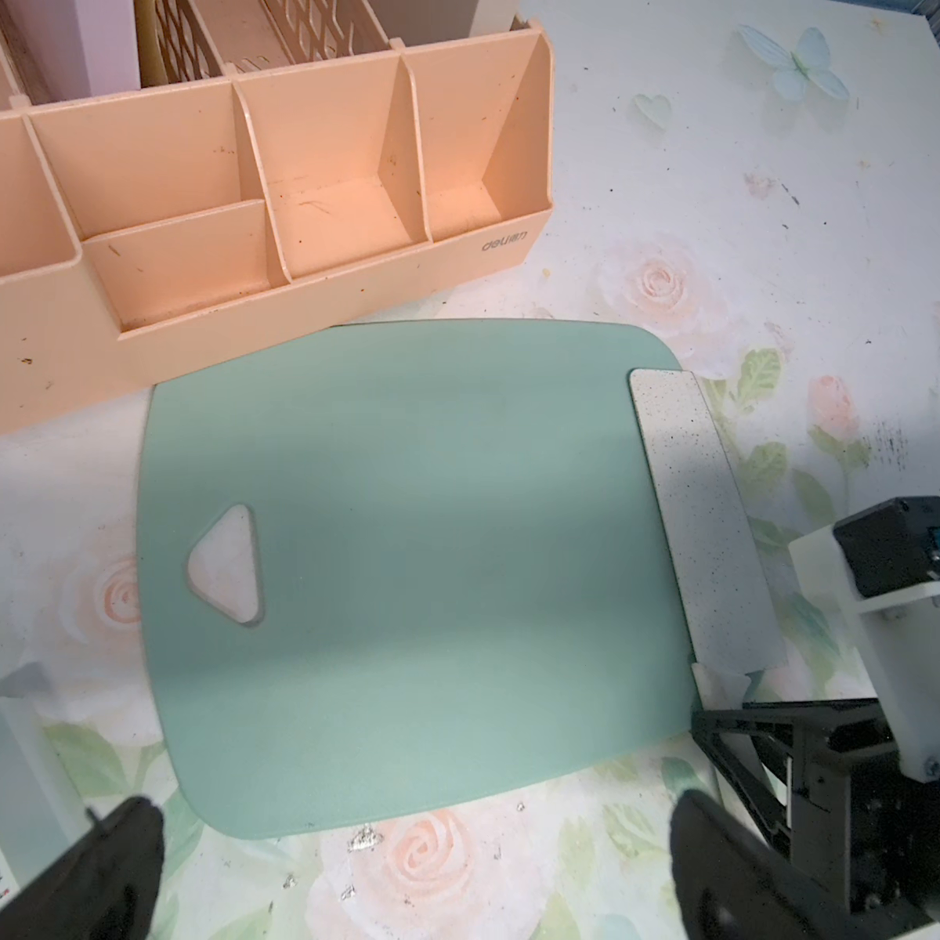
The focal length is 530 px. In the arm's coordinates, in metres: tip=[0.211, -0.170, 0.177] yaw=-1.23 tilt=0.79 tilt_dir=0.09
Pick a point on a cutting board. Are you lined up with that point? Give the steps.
Cutting board: at (459, 654)
Spot straight below the gripper: (332, 704)
Offset right in the image ≈ 0.065 m
Offset up in the image ≈ 0.022 m
Image right, in the arm's axes = (cos(yaw), sin(yaw)) = (cos(-1.23), sin(-1.23)) = (0.334, -0.942)
Image up, in the arm's axes = (-sin(yaw), cos(yaw)) = (0.942, 0.334)
Move = offset right × image right + offset up × image up = 0.065 × (0.334, -0.942) + 0.022 × (0.942, 0.334) = (0.042, -0.054) m
Goal = tip + move = (0.211, -0.170) + (0.042, -0.054) = (0.253, -0.224) m
Length of the move = √(0.042² + (-0.054)²) = 0.068 m
Lined up (within 0.02 m)? 0.068 ≥ 0.02, so no
